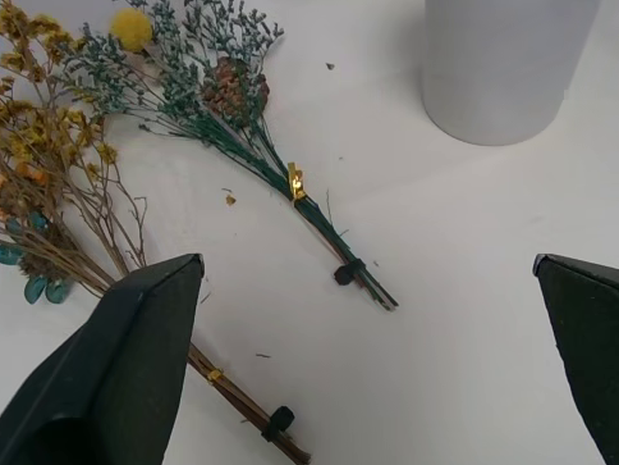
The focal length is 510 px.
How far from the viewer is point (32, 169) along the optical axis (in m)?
0.29

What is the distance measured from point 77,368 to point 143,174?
0.25 meters

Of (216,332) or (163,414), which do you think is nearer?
(163,414)

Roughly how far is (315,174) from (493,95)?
101mm

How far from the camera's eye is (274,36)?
342 millimetres

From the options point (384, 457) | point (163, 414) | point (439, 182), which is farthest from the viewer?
point (439, 182)

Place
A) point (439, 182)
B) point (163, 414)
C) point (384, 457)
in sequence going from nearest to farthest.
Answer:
point (163, 414) → point (384, 457) → point (439, 182)

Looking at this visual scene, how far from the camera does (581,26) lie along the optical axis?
0.717 feet

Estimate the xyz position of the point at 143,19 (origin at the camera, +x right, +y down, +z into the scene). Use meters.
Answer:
(-0.101, -0.130, 0.311)

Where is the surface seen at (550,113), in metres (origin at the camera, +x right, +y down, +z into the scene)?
(0.128, -0.063, 0.265)

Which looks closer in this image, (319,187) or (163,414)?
(163,414)

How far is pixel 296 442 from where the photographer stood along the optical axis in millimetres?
212

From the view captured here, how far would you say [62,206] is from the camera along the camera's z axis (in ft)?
0.97

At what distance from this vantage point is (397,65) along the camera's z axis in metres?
0.32

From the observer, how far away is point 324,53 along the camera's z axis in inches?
13.02

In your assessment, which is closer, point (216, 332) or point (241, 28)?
point (216, 332)

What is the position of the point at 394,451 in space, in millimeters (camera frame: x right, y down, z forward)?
(34, 89, 203)

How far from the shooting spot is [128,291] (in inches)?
3.09

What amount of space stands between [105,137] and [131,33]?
0.07 m

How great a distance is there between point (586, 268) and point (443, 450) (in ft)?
0.45

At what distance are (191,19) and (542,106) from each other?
0.23m

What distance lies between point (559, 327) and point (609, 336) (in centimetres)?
1.7

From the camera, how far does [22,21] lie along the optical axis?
27.3 centimetres
